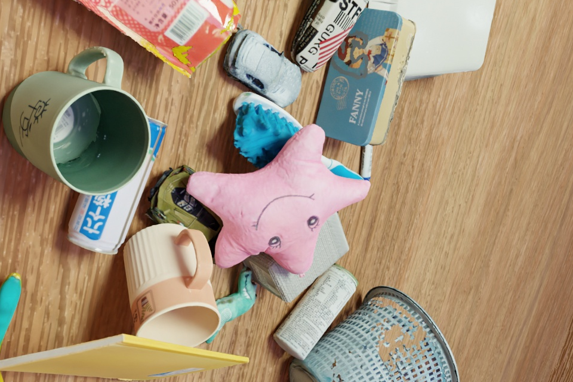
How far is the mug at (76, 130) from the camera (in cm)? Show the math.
Edges: (47, 71), (106, 194)
Actual span ≈ 11.1 cm
Span in the image = √((106 − 47)² + (194 − 71)²) = 136 px
Focal length ≈ 550 px
Depth = focal length × actual span ÷ span in the image = 550 × 11.1 ÷ 136 = 44.9 cm
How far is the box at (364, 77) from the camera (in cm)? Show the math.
Edges: (382, 9), (346, 142)
Actual span ≈ 18.0 cm
Span in the image = √((382 − 346)² + (142 − 9)²) = 138 px
Depth = focal length × actual span ÷ span in the image = 550 × 18.0 ÷ 138 = 71.7 cm
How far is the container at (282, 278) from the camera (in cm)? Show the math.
Edges: (255, 281), (345, 236)
Actual span ≈ 13.1 cm
Span in the image = √((345 − 255)² + (281 − 236)²) = 101 px
Depth = focal length × actual span ÷ span in the image = 550 × 13.1 ÷ 101 = 71.3 cm
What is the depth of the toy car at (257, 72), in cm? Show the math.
Edges: (228, 45), (299, 90)
Actual span ≈ 9.7 cm
Span in the image = √((299 − 228)² + (90 − 45)²) = 84 px
Depth = focal length × actual span ÷ span in the image = 550 × 9.7 ÷ 84 = 63.5 cm
